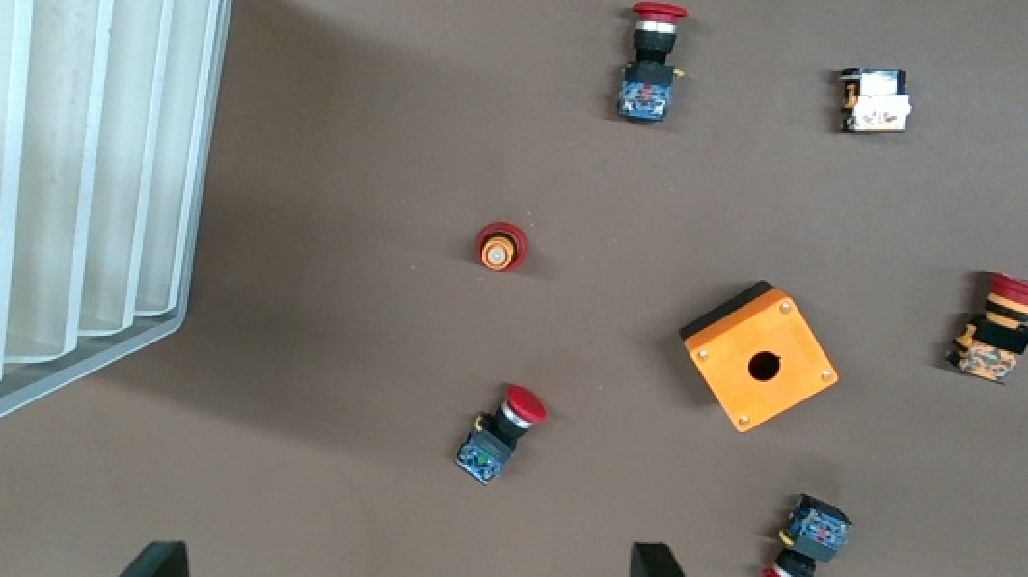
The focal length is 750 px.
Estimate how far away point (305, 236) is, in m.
0.60
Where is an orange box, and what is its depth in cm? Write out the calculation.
Location: (757, 352)
Opposite edges: (709, 385), (807, 327)
Size in pixels = √((807 - 709)² + (385 - 327)²) = 114 px
Real size ≈ 7.6 cm
Distance from the camera = focal length · real size / size in pixels = 750 · 7.6 / 114 = 50.0 cm
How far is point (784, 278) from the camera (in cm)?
56.1
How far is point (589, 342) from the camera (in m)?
0.59
